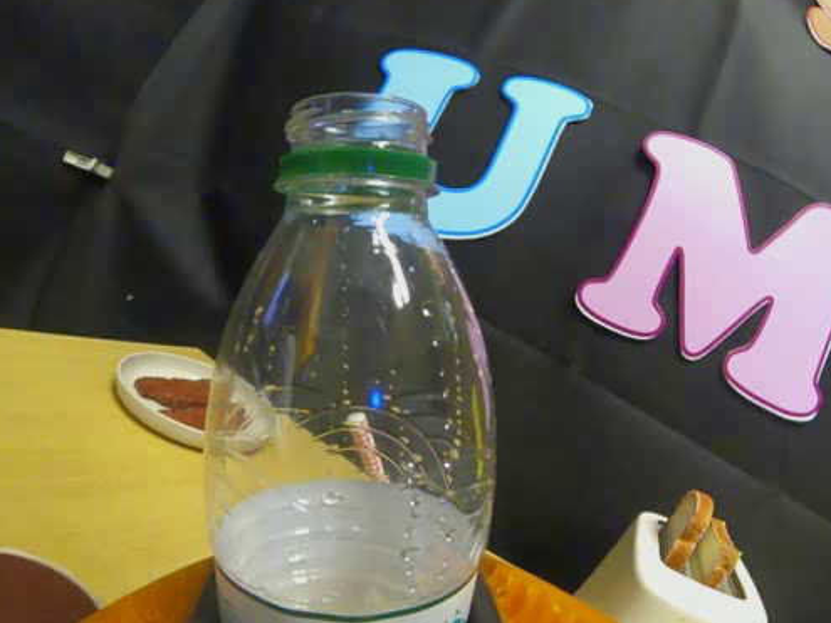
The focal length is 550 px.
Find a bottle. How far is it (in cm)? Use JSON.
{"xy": [346, 450], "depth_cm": 9.5}
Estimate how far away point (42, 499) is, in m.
0.368
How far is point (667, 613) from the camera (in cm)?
24.2
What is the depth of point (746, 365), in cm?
50.7
